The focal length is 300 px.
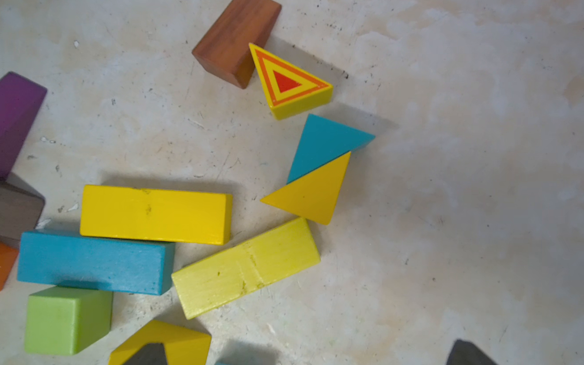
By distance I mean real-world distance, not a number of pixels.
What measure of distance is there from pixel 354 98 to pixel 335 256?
9.8 centimetres

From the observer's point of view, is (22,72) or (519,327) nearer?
(519,327)

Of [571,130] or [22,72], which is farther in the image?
[22,72]

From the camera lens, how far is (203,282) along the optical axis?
185 millimetres

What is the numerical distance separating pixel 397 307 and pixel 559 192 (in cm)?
12.8

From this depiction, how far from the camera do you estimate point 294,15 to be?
0.201 meters

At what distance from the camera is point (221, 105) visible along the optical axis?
203 mm

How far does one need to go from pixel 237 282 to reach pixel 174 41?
0.155m

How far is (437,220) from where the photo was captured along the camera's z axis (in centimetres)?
18.9

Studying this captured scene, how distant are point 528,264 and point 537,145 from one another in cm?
7.3

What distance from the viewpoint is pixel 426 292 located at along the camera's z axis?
0.188 meters

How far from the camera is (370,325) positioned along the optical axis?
0.190 m

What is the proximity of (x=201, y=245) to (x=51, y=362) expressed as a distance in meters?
0.121

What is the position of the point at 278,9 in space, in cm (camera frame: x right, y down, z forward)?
(-0.8, -10.8, 19.9)

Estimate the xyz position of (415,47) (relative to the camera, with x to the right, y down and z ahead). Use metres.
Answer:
(0.084, -0.085, 0.194)

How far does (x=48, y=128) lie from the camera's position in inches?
8.34

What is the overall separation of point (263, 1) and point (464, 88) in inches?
5.68

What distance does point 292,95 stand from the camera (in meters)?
0.172

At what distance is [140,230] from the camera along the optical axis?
0.625 feet

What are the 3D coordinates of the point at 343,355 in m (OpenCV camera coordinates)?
(0.034, 0.104, 0.190)

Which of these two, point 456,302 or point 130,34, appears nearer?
point 456,302
